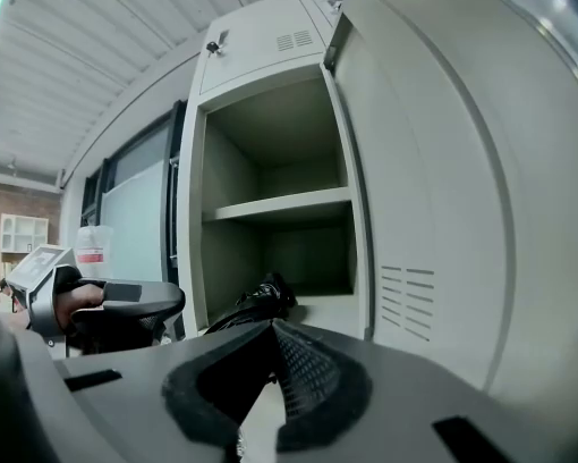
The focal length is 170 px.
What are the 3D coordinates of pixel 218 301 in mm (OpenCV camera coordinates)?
(-132, 132, 293)

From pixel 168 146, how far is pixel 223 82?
4.468 ft

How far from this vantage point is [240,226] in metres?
0.428

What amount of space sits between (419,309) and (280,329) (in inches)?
4.34

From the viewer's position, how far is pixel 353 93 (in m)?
0.180

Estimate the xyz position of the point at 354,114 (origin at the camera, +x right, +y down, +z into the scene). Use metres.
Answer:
(0.085, -0.149, 0.189)

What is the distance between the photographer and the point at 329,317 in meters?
0.289

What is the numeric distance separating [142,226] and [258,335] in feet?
5.753

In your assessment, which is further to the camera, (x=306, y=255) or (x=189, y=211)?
(x=306, y=255)

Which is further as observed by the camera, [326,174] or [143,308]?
[326,174]

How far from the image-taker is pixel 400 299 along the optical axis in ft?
0.453

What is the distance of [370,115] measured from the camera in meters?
0.158

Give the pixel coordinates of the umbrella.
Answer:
[258, 299]

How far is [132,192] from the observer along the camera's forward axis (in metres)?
1.374

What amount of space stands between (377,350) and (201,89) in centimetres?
46.4

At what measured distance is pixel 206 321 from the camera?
0.247 m

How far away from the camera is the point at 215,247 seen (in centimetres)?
31.2

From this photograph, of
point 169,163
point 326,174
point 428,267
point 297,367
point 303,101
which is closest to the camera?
point 297,367
